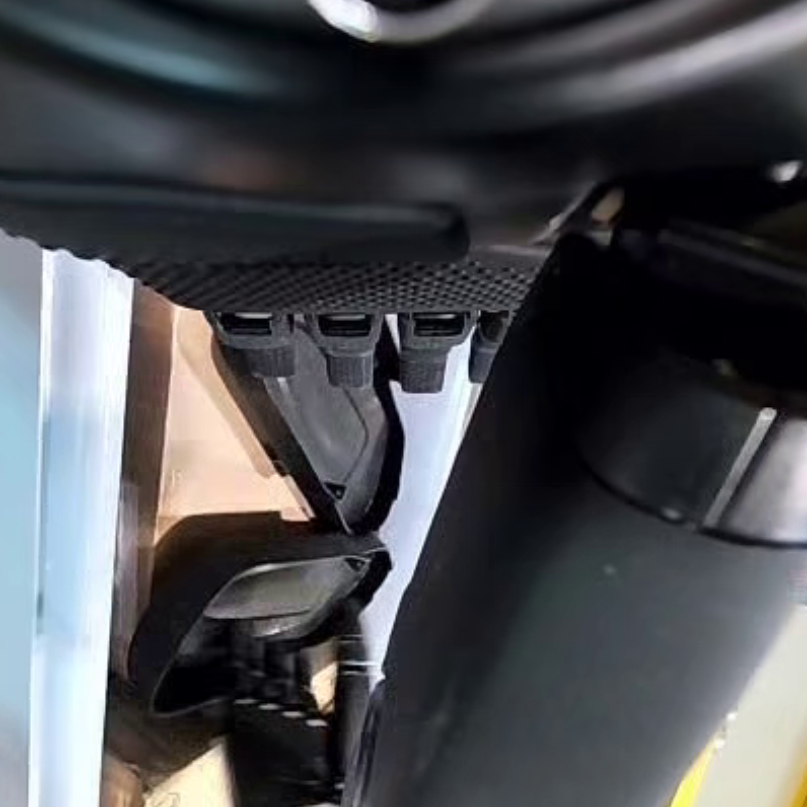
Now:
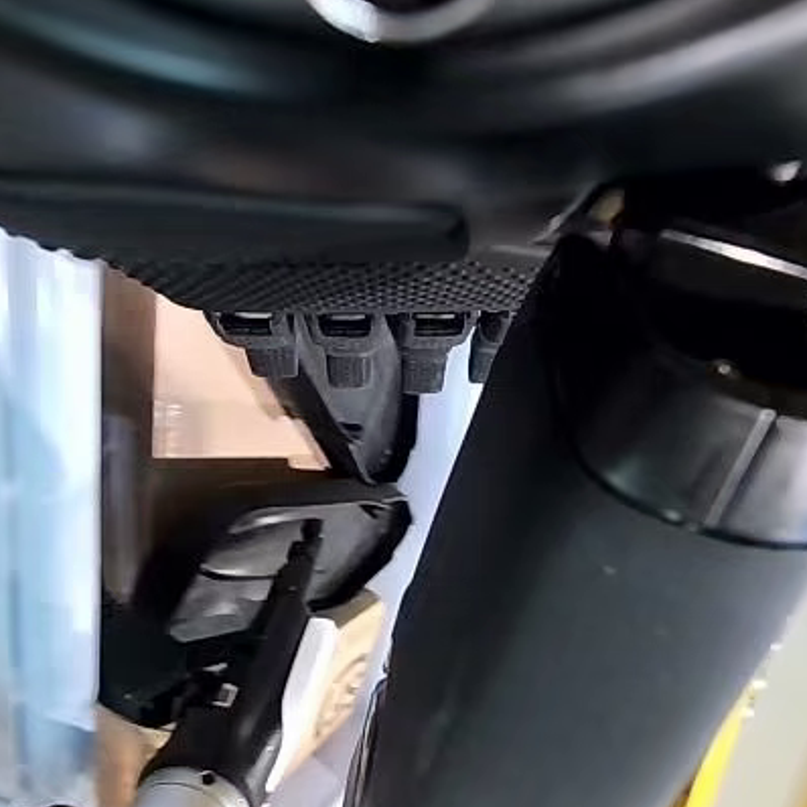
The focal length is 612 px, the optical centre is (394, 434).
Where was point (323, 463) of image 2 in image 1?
[310, 515]
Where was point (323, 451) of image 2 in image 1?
[310, 505]
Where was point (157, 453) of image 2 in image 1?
[161, 511]
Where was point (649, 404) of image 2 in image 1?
on the gripper
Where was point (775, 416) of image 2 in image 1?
on the gripper
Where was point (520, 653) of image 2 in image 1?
on the gripper
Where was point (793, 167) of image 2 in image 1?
on the gripper
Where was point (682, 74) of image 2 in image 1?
on the gripper
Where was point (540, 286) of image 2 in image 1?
on the gripper
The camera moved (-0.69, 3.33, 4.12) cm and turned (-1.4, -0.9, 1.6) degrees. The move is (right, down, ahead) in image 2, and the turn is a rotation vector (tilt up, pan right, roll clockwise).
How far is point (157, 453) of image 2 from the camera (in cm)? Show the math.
Same point in image 1: (161, 511)
Lens distortion: small
With the camera's turn undone = (161, 511) rotated by (1.4, 0.9, -1.6) degrees = (175, 502)
Parallax in y = 502 − 453 = 49 px
Pixels from centre = 502 − 434 = 68 px
Depth = (focal length × move down − pixels from centre × move ahead) ÷ parallax = (612 × 3.33 − 68 × 4.12) ÷ 49 = (2037.96 − 280.16) ÷ 49 = 1757.8 ÷ 49 = 35.9 cm
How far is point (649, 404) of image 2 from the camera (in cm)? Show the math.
Same point in image 1: it moves with the camera, so can't triangulate
Estimated depth ≈ 5.2 cm
